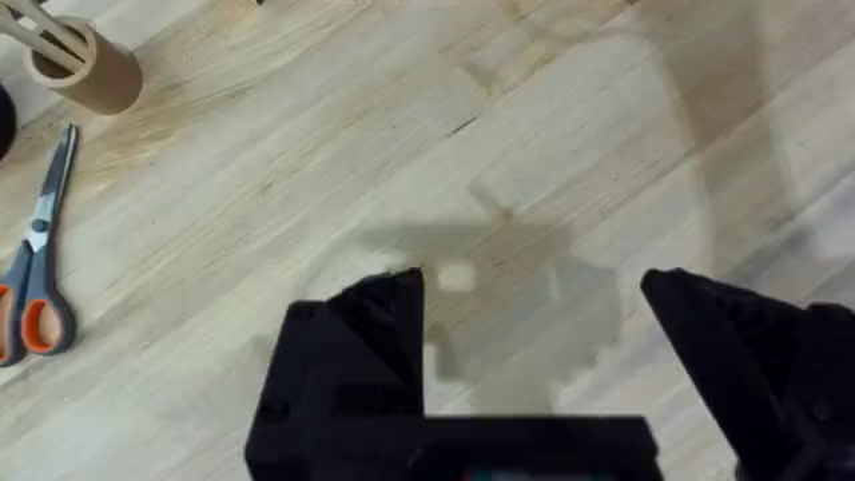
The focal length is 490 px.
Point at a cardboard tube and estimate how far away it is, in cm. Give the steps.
Pixel: (104, 86)
Edge pixels: (67, 97), (106, 41)
Size in pixels = sqrt((106 - 67)^2 + (97 - 41)^2) = 68 px
Physical size ≈ 5.4 cm
Depth = focal length * physical size / size in pixels = 490 * 5.4 / 68 = 38.9 cm
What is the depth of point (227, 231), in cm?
41.7
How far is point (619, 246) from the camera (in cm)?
40.6
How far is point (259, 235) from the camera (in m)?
0.42
